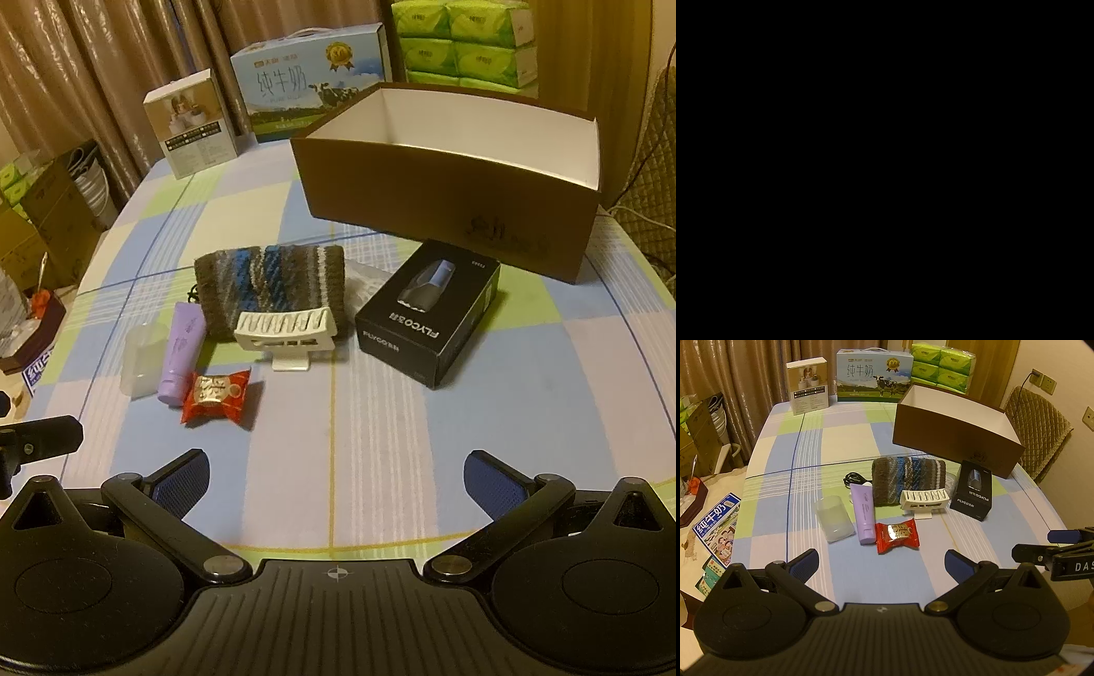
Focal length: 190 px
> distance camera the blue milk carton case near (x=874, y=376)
Depth: 58.5 cm.
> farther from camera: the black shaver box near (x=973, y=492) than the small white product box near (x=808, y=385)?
no
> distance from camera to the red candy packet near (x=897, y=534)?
Depth: 30.0 cm.
